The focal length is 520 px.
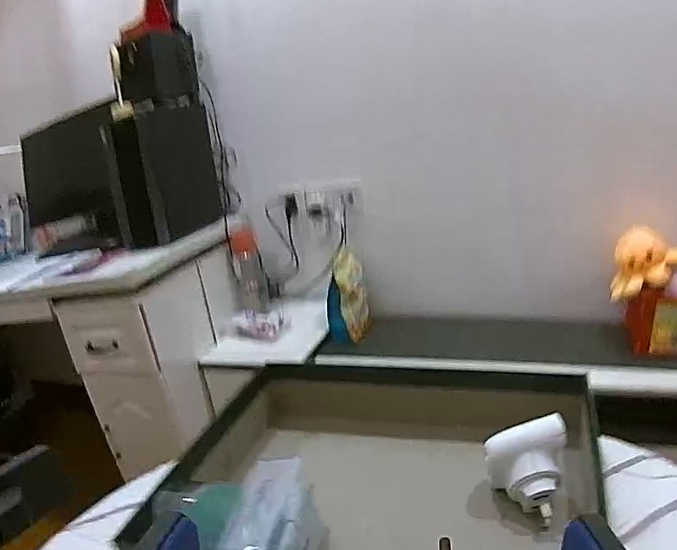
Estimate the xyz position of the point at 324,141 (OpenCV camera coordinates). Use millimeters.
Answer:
(-40, -366, 1404)

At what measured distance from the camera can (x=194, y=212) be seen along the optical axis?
1380mm

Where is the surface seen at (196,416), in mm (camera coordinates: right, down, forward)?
(-367, 350, 1270)

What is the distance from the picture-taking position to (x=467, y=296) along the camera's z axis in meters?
1.397

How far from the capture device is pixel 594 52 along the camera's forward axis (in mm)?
1101

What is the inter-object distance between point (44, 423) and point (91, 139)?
1.261 m

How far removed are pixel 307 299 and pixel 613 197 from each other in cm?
90.2

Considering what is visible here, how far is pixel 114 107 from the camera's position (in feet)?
4.025

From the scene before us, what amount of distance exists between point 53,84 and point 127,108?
0.775m

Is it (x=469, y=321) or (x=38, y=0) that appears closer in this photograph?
(x=469, y=321)

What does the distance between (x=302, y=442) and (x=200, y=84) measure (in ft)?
4.316

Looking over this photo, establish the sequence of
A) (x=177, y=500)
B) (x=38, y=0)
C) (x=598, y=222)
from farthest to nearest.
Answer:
(x=38, y=0)
(x=598, y=222)
(x=177, y=500)

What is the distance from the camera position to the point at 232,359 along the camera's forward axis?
126.4cm

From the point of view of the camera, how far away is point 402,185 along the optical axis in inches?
53.82

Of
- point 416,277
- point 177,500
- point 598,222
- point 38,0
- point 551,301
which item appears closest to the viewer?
point 177,500

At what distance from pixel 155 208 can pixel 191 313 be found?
285 millimetres

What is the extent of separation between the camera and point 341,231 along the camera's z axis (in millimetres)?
1454

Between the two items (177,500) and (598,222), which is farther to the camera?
(598,222)

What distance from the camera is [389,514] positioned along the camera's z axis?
322mm

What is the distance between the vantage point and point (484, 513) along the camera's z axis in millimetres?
308

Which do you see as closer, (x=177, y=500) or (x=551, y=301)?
(x=177, y=500)

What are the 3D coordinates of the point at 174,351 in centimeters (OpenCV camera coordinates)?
(-39.6, 17.2, 121.3)

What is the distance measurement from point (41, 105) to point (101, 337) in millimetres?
1149
